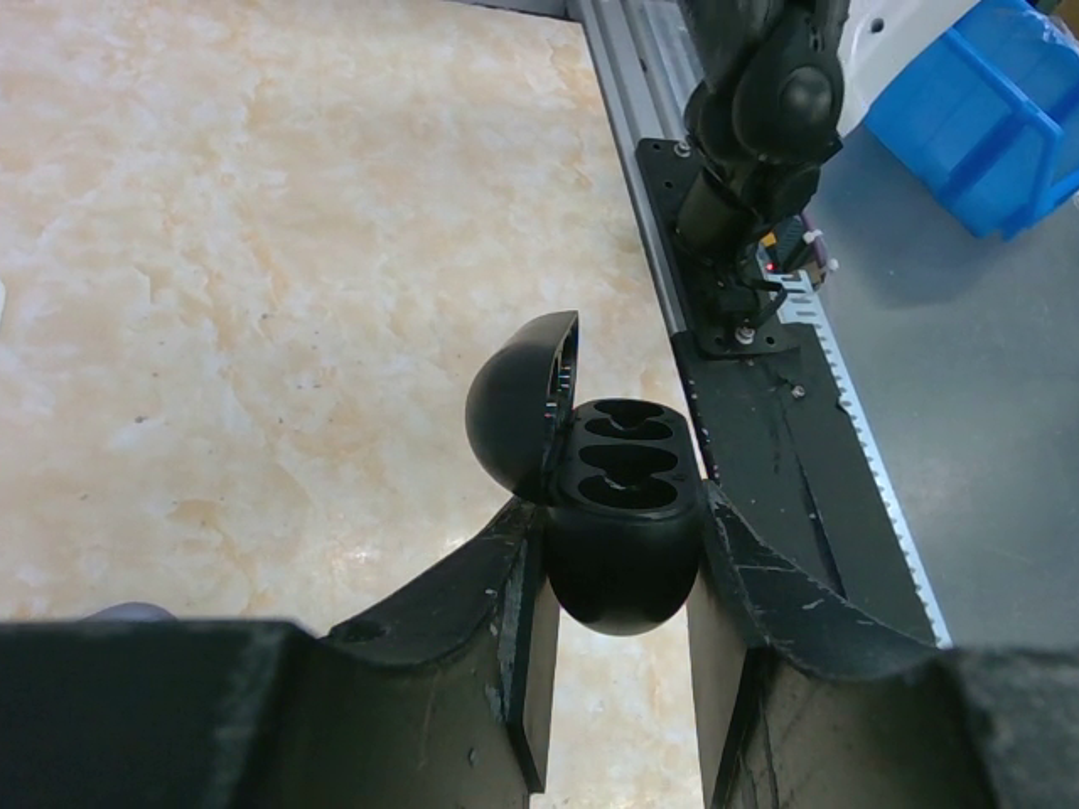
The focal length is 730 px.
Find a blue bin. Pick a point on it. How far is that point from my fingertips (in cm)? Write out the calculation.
Where the fingertips would meet: at (620, 499), depth ≈ 14.9 cm
Blue bin: at (998, 117), depth ≈ 58.7 cm
Forward = object depth - fingertip depth = 58.7 - 14.9 = 43.8 cm
Right of the fingertips ≈ 30.7 cm
Down from the fingertips ≈ -25.3 cm
Total distance = sqrt(forward^2 + right^2 + down^2) = sqrt(43.8^2 + 30.7^2 + (-25.3)^2) = 59.2 cm
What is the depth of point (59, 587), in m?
0.31
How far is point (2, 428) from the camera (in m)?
0.34
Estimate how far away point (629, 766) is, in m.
0.35
